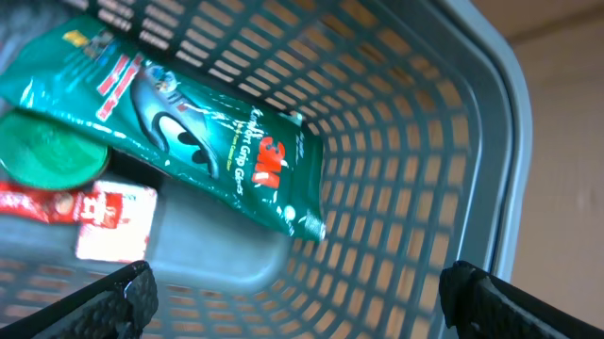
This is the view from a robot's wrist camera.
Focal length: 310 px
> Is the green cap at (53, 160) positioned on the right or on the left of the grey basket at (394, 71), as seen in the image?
Left.
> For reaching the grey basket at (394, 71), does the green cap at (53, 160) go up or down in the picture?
Up.
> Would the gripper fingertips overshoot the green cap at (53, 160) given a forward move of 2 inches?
Nope.
